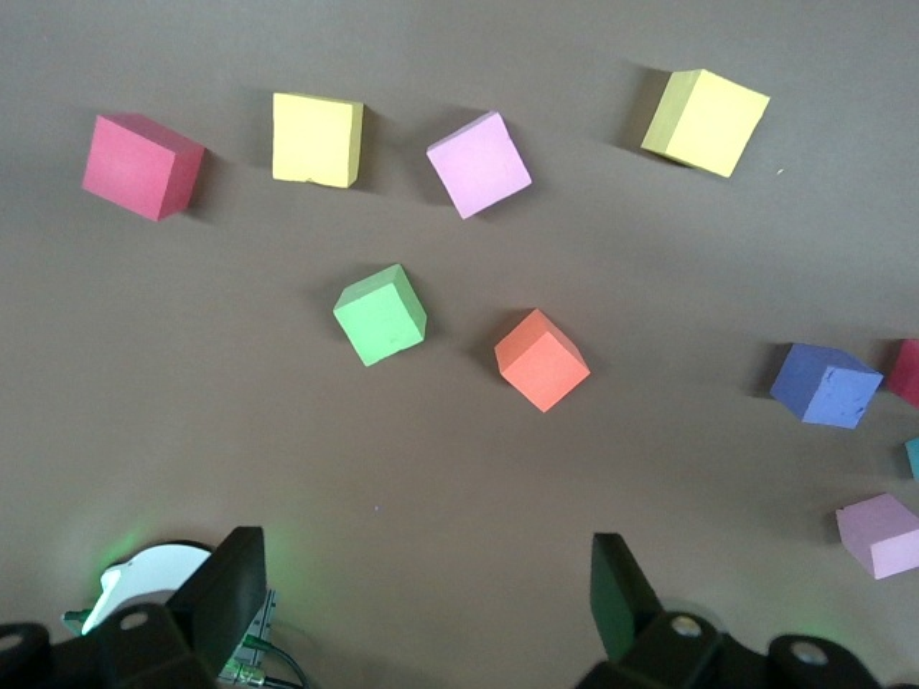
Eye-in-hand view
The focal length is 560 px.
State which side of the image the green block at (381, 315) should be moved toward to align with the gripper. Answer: right
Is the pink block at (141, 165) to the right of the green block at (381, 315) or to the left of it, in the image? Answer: left
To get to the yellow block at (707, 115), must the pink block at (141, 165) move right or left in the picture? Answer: right
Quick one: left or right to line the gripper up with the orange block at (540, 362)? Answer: right
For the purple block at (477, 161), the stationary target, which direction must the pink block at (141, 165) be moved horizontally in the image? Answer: right
